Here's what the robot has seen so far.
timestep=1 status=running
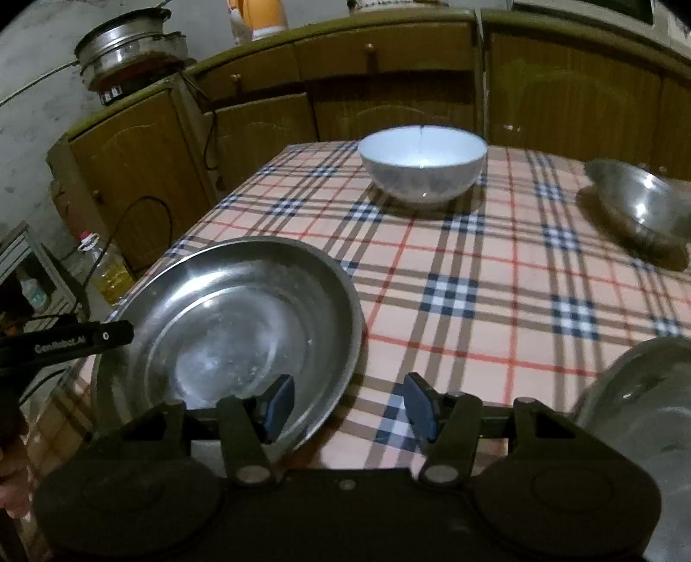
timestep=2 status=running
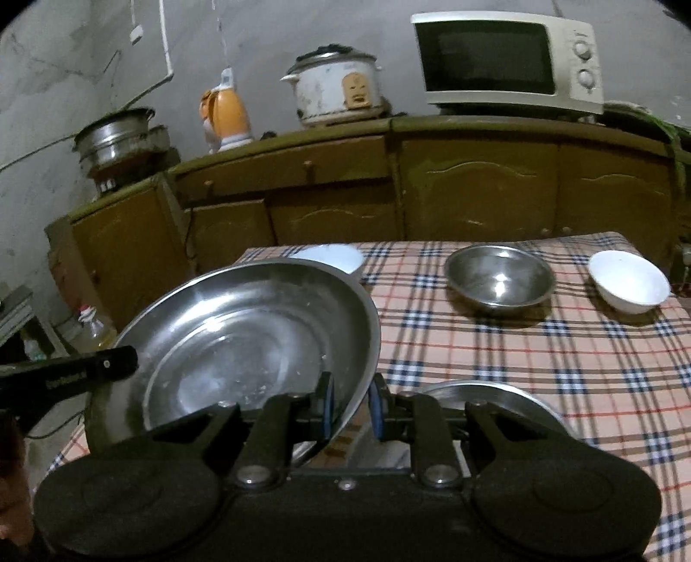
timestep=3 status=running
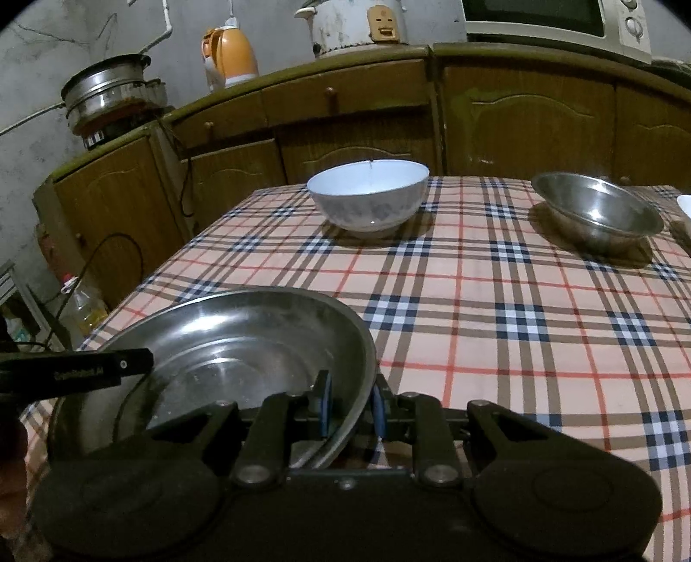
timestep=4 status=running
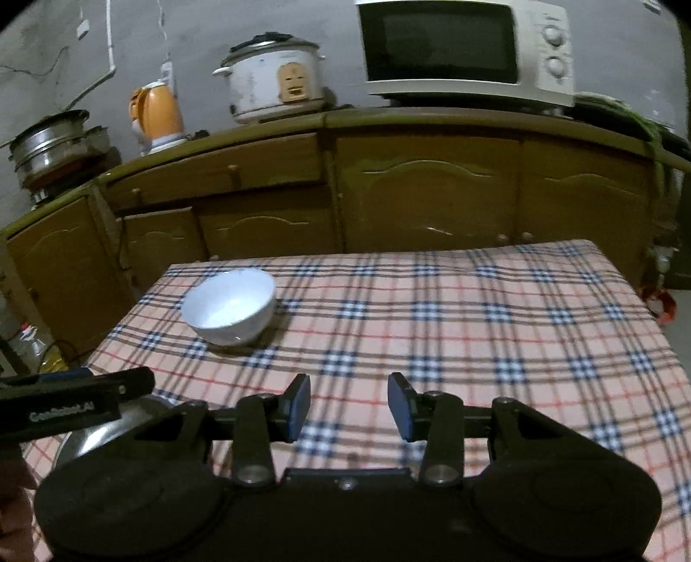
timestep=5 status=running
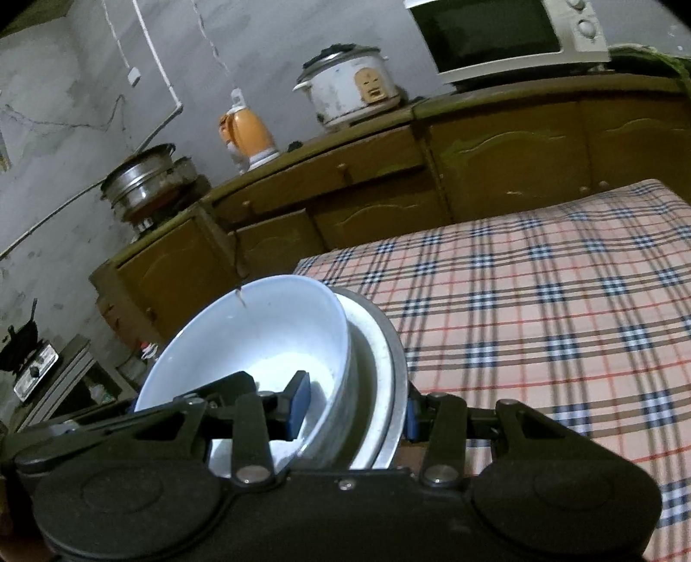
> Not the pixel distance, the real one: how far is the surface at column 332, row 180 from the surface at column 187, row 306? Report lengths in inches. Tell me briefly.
Approximately 28.9 inches.
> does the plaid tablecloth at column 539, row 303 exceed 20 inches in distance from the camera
No
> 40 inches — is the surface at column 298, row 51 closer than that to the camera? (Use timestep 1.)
Yes
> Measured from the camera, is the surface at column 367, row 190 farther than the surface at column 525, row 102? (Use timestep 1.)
No
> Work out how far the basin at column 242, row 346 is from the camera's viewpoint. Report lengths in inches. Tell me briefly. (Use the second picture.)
I'd estimate 8.1 inches.
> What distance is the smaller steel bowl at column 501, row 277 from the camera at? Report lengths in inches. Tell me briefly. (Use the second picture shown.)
It's roughly 18.1 inches from the lens.
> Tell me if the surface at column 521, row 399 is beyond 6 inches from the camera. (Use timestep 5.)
Yes
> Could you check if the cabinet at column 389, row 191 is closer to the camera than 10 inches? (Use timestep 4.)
No
